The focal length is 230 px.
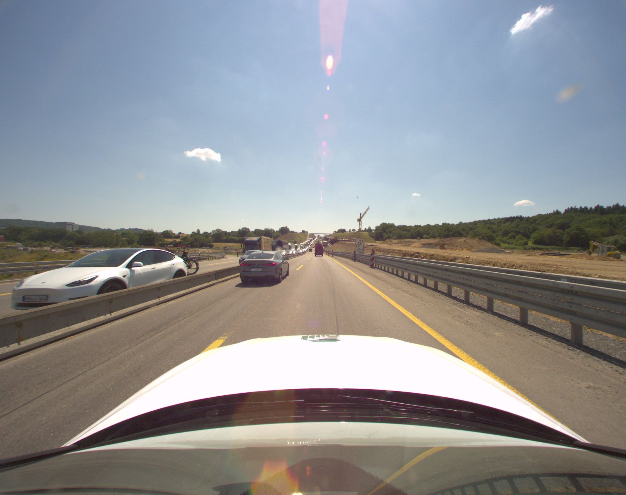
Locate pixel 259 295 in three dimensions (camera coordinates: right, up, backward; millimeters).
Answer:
(-1872, -1569, -7591)

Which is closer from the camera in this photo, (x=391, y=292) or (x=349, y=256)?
(x=391, y=292)

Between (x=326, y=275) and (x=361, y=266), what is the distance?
7.02 metres

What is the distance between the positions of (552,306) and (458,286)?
291 centimetres

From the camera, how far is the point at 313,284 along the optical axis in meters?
9.98

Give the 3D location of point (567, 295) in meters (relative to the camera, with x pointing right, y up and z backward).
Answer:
(4.11, -0.80, -3.84)

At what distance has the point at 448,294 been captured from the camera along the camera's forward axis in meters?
7.90

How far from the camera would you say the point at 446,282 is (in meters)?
7.82

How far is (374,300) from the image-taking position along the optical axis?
22.4 feet

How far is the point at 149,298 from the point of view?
20.1 feet

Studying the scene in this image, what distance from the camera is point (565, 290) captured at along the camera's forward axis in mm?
3932

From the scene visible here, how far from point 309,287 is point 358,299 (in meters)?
2.55

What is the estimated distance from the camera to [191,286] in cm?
823

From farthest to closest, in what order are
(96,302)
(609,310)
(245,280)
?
(245,280) > (96,302) > (609,310)

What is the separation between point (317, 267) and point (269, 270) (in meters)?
9.77

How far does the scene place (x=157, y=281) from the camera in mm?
7710

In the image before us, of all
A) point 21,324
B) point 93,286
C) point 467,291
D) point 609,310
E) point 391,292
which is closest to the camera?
point 609,310

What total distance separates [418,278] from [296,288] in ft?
23.1

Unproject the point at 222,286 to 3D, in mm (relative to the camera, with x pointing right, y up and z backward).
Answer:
(-3852, -1606, -9454)

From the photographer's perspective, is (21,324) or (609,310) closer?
(609,310)

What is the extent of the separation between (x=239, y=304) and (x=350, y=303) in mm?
3012

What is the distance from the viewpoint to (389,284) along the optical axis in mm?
9786

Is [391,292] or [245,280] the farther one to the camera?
[245,280]
